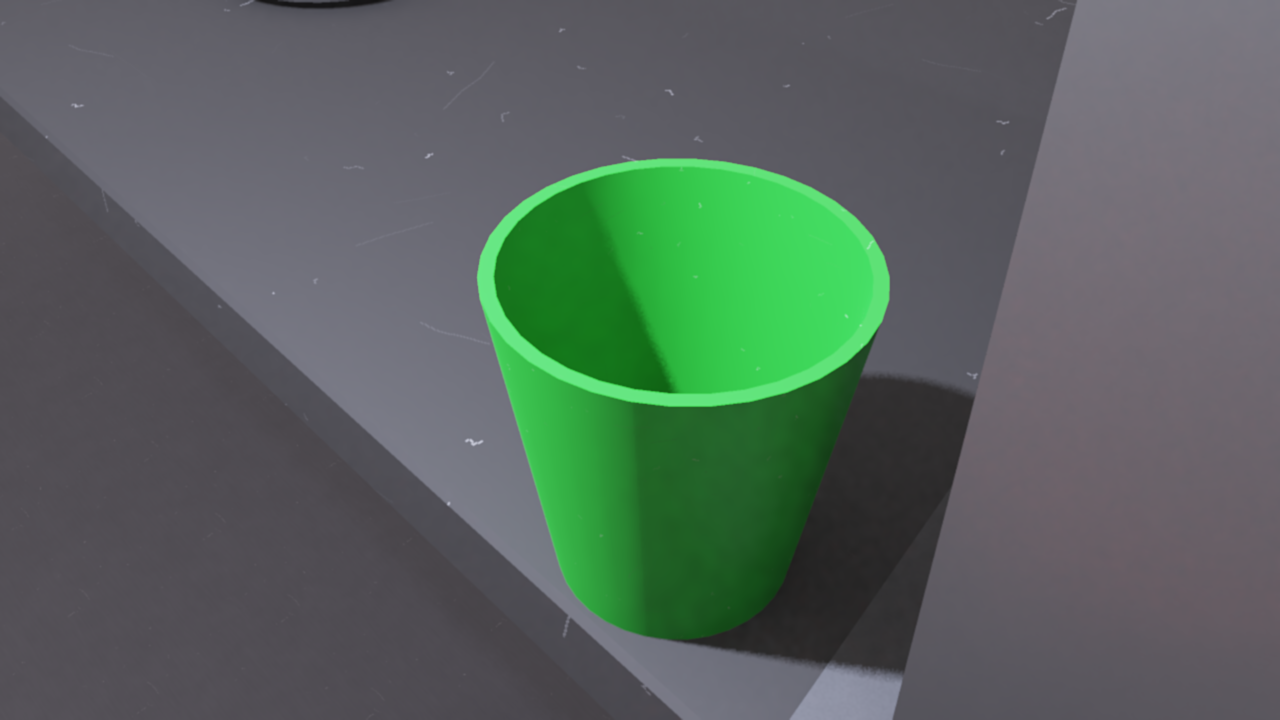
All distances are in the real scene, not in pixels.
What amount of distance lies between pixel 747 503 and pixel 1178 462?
84mm

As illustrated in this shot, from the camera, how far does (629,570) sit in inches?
9.77

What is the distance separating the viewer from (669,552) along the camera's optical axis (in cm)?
23.9

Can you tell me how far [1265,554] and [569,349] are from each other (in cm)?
15.2

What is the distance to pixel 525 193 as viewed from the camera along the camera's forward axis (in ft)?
1.330

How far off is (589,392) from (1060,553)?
0.082m

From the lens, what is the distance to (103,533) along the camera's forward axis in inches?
59.05

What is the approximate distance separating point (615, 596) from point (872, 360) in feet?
0.394

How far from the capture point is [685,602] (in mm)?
255

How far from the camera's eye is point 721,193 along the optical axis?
26.4 centimetres

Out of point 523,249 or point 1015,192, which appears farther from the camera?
point 1015,192

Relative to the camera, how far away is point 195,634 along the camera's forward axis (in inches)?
54.50

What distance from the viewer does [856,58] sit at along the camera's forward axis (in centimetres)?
48.1

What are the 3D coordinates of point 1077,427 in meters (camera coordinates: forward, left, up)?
(0.176, -0.065, -0.010)

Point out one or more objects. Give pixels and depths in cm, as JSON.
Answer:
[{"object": "cup", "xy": [680, 319], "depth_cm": 28.3}]

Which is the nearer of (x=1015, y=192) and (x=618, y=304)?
(x=618, y=304)

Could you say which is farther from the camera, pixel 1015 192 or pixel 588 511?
pixel 1015 192

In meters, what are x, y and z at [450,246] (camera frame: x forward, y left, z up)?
(0.382, 0.061, 0.037)
